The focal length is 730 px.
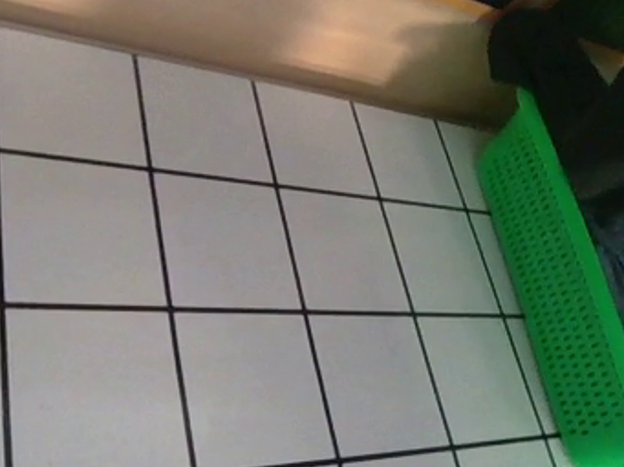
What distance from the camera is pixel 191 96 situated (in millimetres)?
530

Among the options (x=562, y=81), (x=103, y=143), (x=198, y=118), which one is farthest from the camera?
(x=562, y=81)

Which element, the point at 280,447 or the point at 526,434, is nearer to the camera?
the point at 280,447

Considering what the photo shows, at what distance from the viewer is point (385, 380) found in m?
0.504

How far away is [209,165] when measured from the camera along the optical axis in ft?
1.666

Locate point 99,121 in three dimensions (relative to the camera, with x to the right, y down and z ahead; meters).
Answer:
(-0.141, -0.074, 0.472)

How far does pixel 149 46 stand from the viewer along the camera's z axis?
1.761ft

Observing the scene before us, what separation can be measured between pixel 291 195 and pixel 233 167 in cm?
5.0

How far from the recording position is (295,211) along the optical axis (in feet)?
1.751

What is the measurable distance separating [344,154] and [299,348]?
0.615 feet

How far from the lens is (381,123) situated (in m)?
0.643

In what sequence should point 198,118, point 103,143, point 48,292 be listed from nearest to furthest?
point 48,292 → point 103,143 → point 198,118

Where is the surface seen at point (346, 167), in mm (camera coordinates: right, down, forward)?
(27, -53, 589)

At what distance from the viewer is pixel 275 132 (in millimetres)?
562

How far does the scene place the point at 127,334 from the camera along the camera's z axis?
411 mm

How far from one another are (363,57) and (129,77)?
217mm

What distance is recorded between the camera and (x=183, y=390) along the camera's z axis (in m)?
0.415

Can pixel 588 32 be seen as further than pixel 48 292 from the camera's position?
Yes

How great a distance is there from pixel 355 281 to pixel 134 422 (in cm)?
20.6

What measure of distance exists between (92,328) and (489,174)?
0.397 m

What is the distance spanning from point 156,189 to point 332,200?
147mm

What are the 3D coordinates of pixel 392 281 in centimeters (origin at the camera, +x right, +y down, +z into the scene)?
(6.0, 3.6, 55.6)
